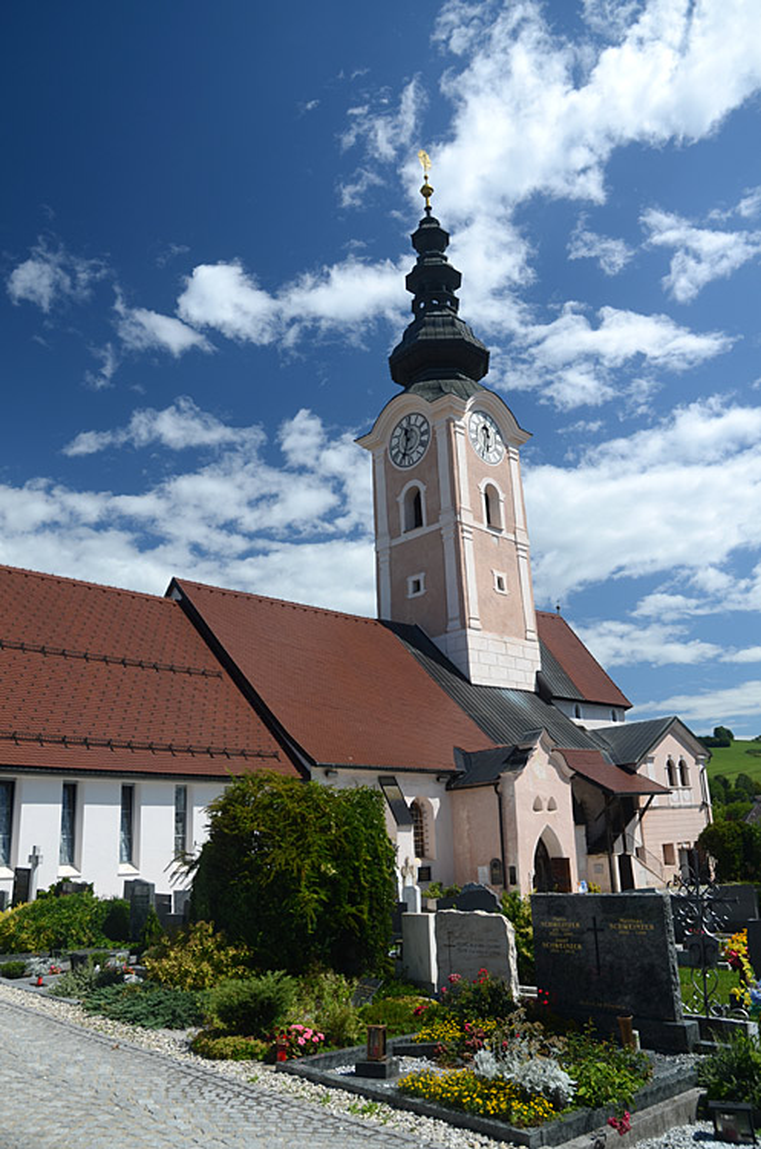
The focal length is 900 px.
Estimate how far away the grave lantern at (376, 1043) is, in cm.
824.2
